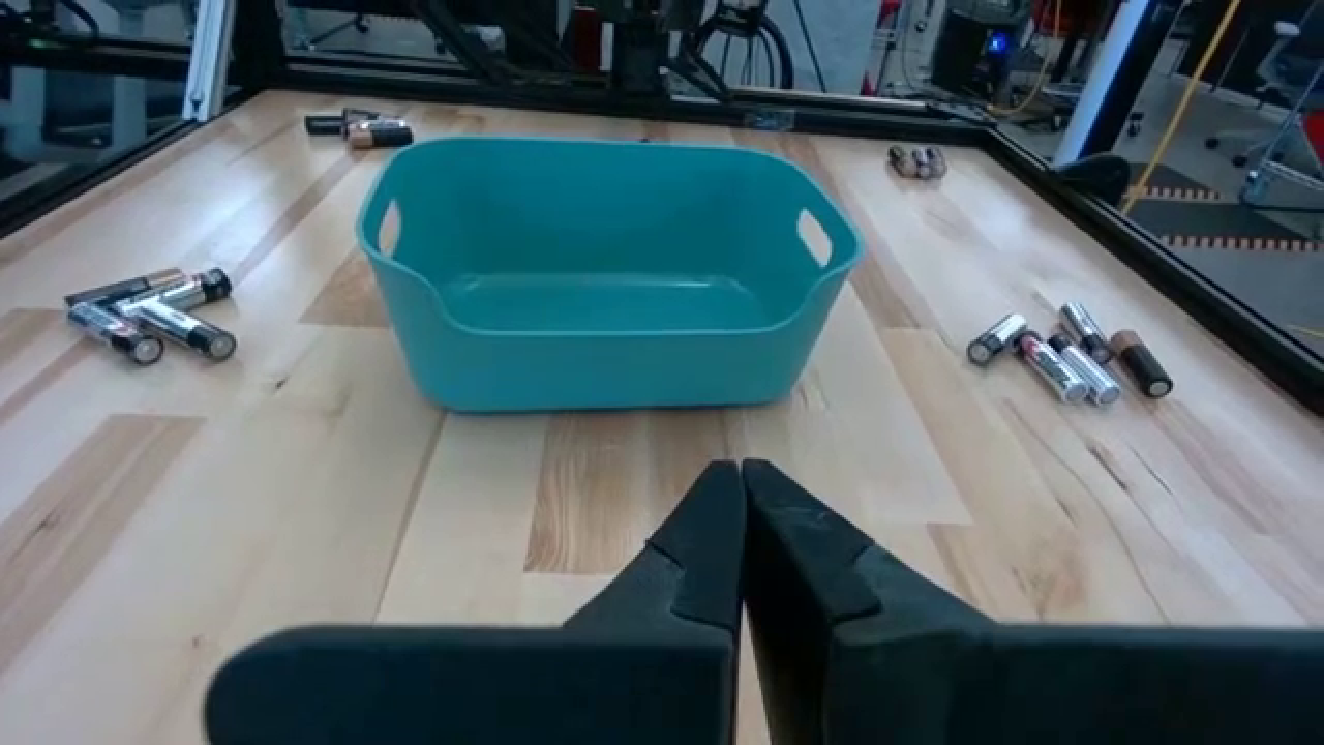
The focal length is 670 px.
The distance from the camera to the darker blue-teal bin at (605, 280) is 16 in.
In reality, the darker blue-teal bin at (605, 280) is 7 in wide.
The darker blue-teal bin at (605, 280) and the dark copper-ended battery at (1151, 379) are 12 in apart.
